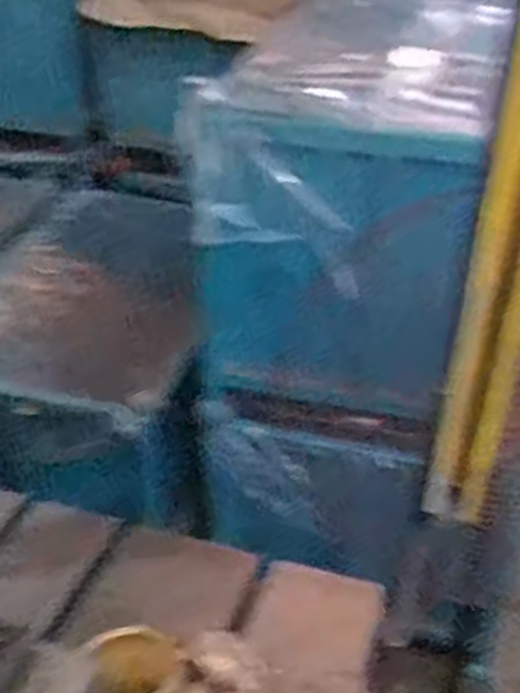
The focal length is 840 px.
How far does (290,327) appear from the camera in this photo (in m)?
1.835

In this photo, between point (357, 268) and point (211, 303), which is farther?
point (211, 303)

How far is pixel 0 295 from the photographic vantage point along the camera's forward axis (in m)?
2.640

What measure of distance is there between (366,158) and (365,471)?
2.342 feet

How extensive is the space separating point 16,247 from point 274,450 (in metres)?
1.215

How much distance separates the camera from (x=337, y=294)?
1.691 metres

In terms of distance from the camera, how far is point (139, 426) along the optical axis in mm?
2167

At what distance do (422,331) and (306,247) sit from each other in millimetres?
287

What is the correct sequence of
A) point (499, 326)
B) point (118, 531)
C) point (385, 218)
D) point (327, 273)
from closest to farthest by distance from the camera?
1. point (499, 326)
2. point (118, 531)
3. point (385, 218)
4. point (327, 273)

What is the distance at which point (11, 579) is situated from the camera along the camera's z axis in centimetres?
89.8

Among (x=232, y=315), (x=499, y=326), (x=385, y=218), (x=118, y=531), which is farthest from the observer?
(x=232, y=315)

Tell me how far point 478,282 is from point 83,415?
166.4cm

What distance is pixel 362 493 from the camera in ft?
6.303

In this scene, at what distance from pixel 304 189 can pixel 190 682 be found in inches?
42.55

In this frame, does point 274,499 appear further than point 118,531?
Yes

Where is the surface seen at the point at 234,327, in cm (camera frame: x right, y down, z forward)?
(-5.9, -3.9, 194.5)

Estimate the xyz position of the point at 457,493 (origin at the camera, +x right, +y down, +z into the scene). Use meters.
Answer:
(0.202, 0.150, 0.840)

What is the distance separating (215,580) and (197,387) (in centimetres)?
124.9

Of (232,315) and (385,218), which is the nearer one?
(385,218)

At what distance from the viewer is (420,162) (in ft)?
4.656

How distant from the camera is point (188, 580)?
850 millimetres

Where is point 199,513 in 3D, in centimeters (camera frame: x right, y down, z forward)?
(-16.5, 45.3, 223.5)

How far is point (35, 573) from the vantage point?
89.2 centimetres
